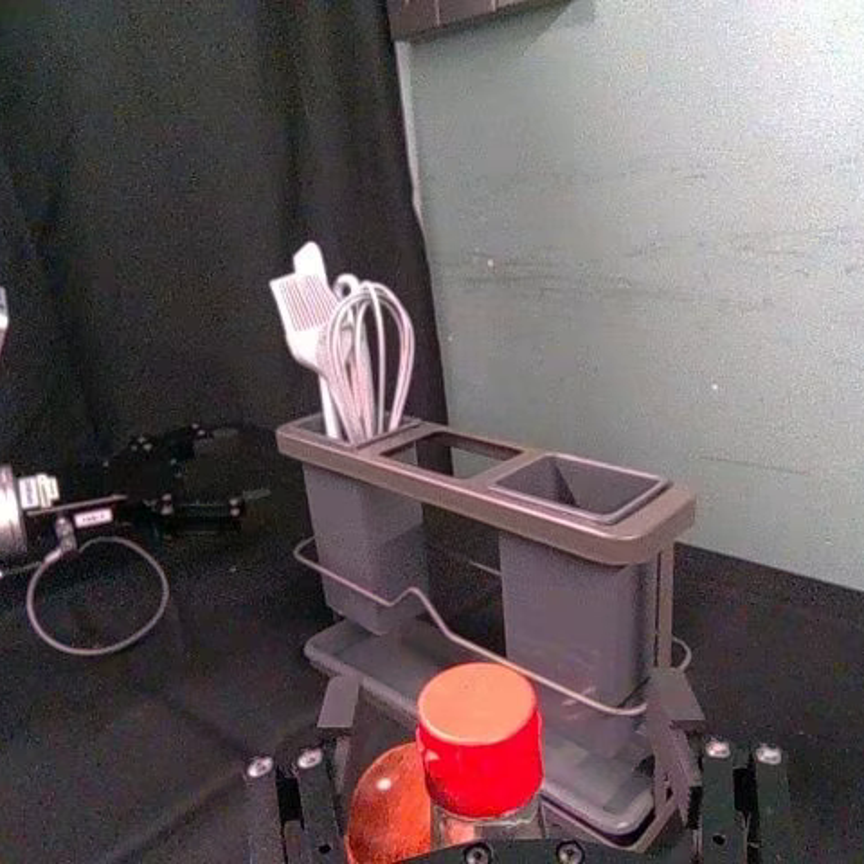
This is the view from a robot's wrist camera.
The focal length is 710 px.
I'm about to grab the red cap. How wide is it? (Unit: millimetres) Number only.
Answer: 29
